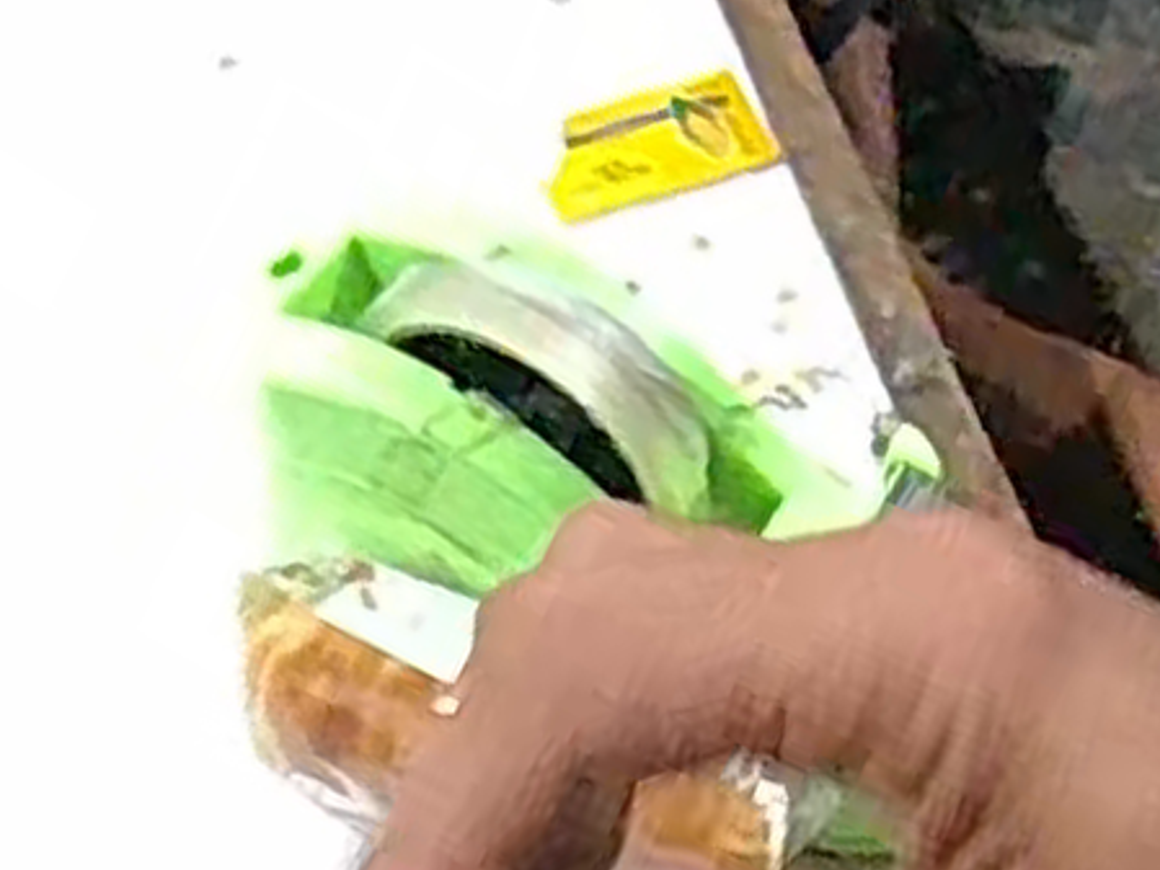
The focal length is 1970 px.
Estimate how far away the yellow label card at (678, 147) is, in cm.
63.7
